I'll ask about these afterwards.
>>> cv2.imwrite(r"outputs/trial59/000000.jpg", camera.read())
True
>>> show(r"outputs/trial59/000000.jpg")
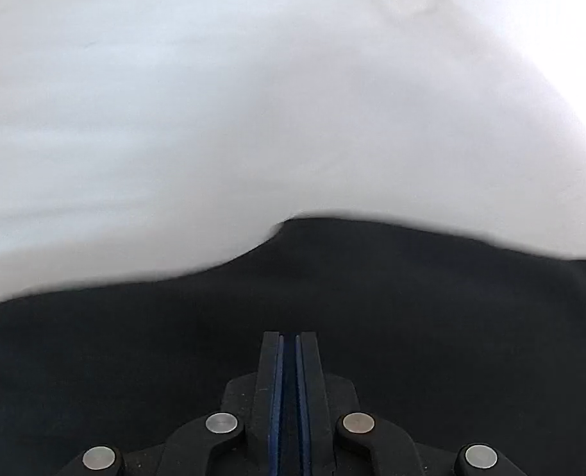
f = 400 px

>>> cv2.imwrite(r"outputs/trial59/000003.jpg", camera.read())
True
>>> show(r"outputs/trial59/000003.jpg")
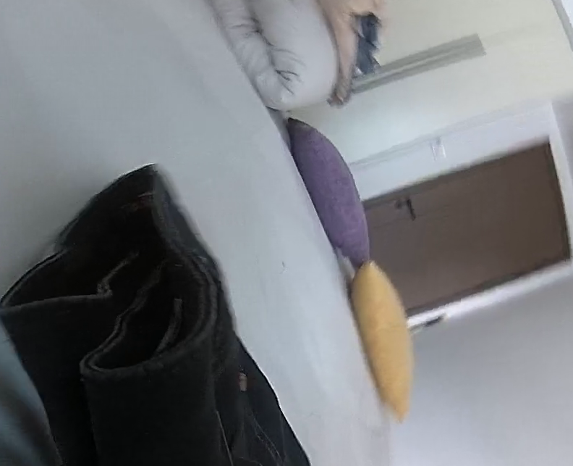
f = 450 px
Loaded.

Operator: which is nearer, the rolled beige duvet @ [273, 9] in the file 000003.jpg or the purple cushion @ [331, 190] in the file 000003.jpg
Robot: The rolled beige duvet
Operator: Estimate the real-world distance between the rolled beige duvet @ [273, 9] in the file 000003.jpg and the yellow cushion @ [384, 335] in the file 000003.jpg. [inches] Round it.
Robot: 34 in
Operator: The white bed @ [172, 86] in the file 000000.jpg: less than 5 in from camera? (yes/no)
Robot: No
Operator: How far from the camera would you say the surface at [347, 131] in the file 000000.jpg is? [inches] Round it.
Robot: 13 in
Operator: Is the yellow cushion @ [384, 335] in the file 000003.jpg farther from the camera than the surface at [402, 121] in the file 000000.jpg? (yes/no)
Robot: Yes
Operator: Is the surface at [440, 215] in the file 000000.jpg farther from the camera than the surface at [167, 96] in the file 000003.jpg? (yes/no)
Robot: No
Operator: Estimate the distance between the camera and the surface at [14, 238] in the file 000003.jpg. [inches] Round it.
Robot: 6 in
